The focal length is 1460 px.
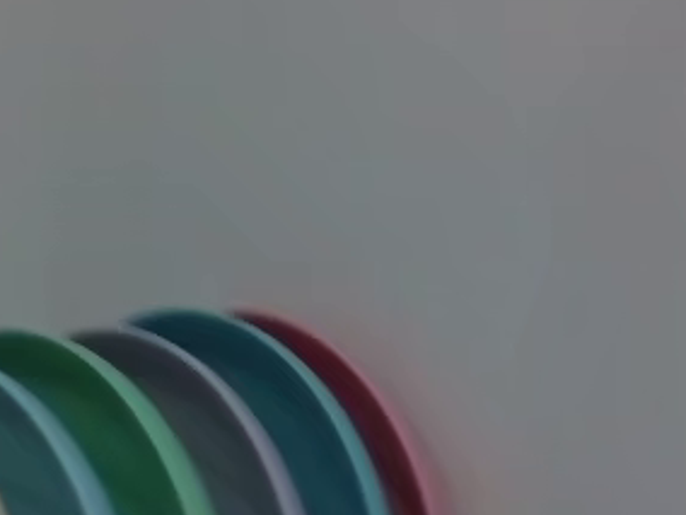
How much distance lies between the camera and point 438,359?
0.511 meters

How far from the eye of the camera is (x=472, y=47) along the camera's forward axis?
49.6cm

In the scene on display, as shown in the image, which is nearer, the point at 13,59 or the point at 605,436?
the point at 605,436

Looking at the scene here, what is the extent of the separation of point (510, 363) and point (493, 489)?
1.73 inches

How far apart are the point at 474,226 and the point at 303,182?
7.8cm

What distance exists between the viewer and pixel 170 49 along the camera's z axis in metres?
0.591

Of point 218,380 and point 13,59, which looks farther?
point 13,59

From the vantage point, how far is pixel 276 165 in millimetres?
556

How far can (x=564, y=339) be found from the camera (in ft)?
1.570

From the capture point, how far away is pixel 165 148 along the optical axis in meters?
0.595

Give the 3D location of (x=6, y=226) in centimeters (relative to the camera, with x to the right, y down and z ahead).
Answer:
(-15.5, -1.5, 66.9)

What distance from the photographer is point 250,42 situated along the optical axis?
561mm

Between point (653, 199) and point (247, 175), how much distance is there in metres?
0.171

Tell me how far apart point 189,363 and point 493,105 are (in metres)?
0.131

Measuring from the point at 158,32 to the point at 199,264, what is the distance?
0.311 feet

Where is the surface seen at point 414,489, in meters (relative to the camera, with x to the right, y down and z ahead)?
(0.024, 0.078, 0.490)

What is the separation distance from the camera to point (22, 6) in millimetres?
649

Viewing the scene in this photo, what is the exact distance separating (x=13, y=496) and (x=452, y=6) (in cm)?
22.0

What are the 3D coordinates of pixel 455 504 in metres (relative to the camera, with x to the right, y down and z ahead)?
(0.039, 0.086, 0.509)

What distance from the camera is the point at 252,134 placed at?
56.3 cm
